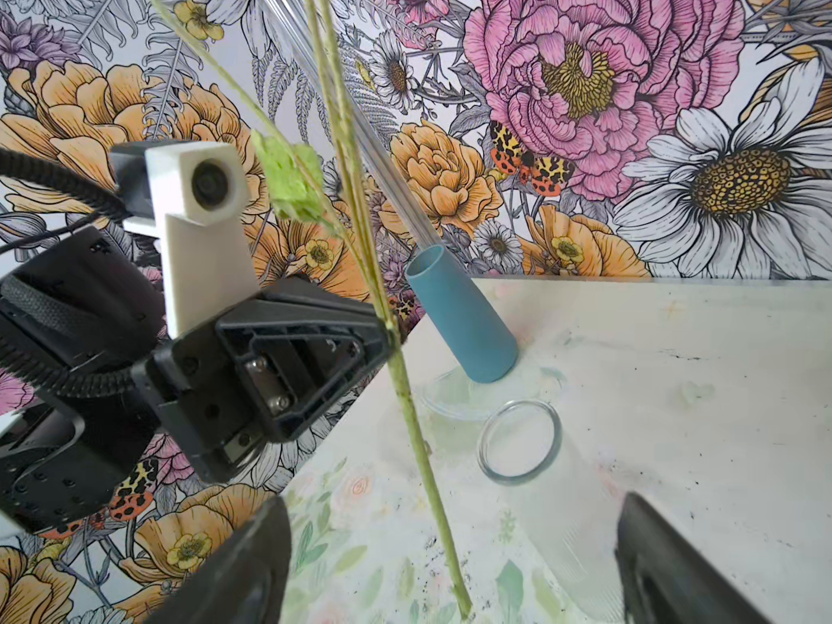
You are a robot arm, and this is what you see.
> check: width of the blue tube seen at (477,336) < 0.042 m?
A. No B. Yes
A
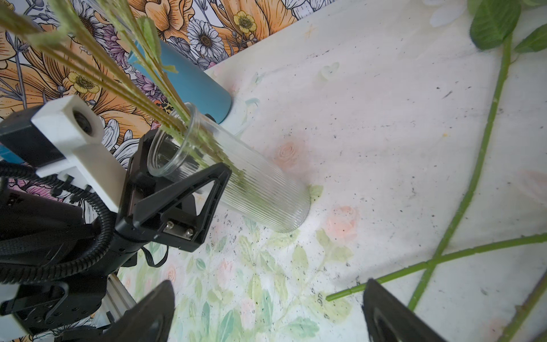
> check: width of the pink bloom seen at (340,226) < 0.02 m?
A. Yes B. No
B
